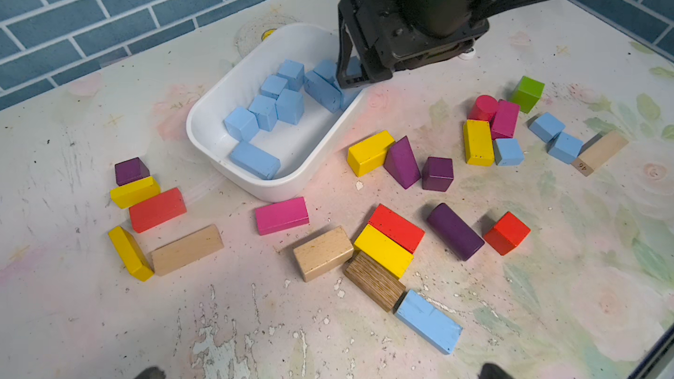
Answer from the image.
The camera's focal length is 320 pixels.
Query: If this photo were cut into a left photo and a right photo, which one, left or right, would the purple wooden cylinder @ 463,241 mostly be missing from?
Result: left
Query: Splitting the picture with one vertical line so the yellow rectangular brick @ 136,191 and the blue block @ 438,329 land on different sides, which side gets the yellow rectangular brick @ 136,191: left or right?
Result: left
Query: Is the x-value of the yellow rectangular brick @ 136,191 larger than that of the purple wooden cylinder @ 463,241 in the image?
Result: no
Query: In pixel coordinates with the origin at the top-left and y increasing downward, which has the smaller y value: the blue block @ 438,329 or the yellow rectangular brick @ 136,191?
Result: the yellow rectangular brick
